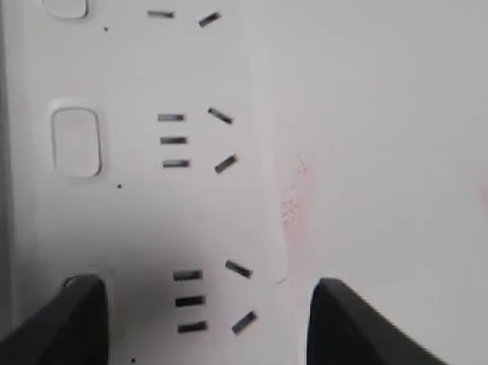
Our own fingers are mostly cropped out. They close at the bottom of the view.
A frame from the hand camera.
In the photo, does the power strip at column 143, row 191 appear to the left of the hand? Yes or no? Yes.
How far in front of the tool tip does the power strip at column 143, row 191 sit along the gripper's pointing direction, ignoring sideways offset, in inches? 1.7 inches.
